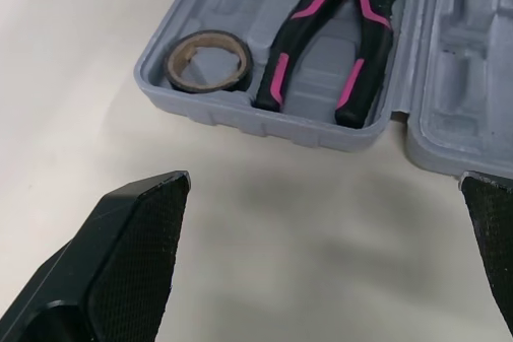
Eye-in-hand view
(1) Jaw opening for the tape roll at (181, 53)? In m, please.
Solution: about 0.042 meters
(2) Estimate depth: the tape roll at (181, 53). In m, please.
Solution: about 0.198 meters
